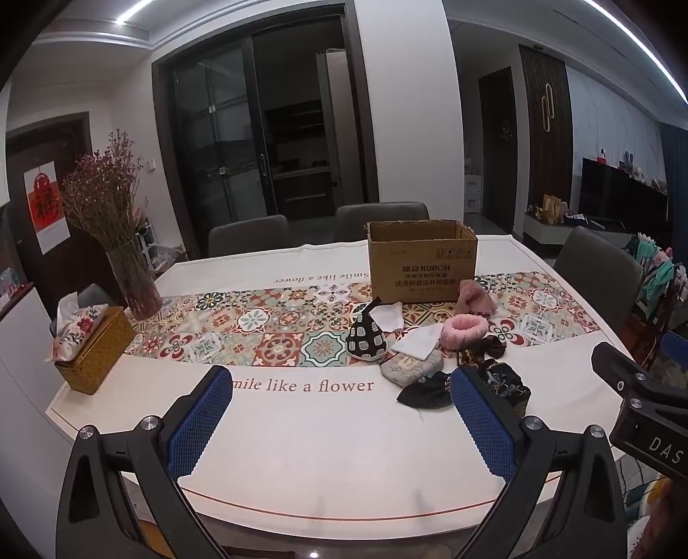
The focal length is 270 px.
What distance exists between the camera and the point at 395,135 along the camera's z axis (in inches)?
55.95

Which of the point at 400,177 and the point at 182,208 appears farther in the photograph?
the point at 182,208

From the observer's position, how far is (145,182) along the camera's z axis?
1.598m

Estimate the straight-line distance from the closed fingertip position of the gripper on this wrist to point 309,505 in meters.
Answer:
0.263

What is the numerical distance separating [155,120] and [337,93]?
4.638 feet

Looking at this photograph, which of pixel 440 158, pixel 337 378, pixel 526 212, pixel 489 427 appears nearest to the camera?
pixel 489 427

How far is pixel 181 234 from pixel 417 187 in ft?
6.018

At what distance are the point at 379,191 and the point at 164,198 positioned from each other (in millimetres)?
1670

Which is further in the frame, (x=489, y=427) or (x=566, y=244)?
(x=566, y=244)

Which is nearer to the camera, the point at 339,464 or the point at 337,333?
the point at 339,464

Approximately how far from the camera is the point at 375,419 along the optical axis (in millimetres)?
356

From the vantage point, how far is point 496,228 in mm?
2984

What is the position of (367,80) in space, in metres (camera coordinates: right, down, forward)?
(0.161, -1.299, 1.234)

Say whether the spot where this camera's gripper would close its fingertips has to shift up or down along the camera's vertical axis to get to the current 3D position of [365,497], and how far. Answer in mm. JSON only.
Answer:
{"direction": "down", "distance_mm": 219}

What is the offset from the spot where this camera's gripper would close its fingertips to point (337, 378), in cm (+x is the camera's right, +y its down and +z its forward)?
(-0.6, 11.1, 30.5)

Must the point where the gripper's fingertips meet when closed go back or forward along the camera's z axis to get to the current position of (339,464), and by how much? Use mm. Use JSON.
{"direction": "forward", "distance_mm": 170}

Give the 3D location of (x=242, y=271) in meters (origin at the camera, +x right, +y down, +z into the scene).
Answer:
(-0.337, -0.070, 0.858)

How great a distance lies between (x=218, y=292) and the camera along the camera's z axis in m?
0.754

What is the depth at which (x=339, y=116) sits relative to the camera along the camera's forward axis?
60.46 inches

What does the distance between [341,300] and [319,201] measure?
3203 mm

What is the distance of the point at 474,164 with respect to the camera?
10.862 ft

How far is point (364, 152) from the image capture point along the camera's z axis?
4.941ft

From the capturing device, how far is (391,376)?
407mm

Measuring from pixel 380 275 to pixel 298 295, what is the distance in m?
0.238

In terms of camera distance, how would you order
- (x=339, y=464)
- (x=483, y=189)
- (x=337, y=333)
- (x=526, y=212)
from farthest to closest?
(x=483, y=189) > (x=526, y=212) > (x=337, y=333) > (x=339, y=464)

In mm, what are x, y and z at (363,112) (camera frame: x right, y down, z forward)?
(141, -1107, 1357)

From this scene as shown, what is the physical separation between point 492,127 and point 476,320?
3613 mm
